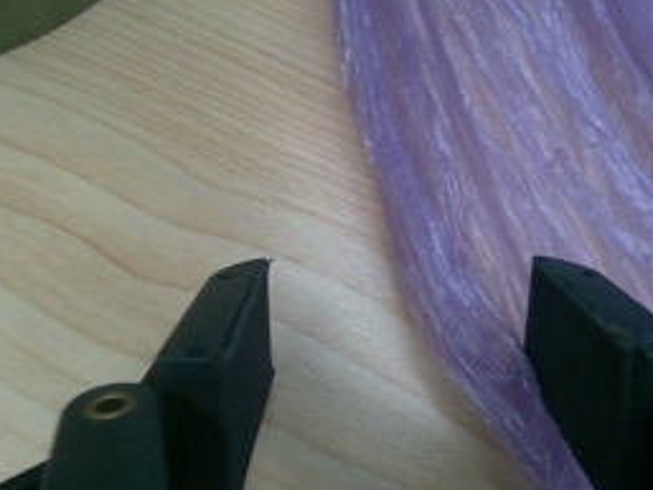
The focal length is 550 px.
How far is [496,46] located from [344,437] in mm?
94

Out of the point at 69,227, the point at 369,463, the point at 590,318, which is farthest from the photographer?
the point at 69,227

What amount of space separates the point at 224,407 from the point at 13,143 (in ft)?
0.327

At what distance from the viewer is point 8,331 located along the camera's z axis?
0.363ft

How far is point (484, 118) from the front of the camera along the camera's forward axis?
0.115 meters

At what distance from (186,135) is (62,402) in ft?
0.220

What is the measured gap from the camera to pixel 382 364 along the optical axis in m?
0.111

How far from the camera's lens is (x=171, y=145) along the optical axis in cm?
13.6

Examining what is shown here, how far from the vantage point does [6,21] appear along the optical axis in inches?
5.53

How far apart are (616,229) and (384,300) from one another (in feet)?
0.156

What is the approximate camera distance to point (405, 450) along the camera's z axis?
0.103 meters

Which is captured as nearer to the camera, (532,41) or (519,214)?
(519,214)

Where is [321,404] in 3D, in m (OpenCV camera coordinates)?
(-0.001, 0.031, 0.107)

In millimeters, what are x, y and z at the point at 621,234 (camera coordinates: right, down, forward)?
(56, -2, 102)

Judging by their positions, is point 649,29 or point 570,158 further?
point 649,29

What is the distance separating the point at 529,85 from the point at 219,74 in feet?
0.258

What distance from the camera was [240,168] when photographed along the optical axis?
13.4 cm

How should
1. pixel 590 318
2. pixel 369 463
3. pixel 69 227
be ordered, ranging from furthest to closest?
pixel 69 227 > pixel 369 463 > pixel 590 318

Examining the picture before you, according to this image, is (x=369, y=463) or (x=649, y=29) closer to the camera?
(x=369, y=463)

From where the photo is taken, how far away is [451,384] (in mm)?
102

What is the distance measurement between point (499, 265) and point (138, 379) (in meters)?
0.071

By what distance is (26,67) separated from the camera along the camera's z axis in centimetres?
14.5

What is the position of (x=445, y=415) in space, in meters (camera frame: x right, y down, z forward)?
(0.023, 0.033, 0.106)
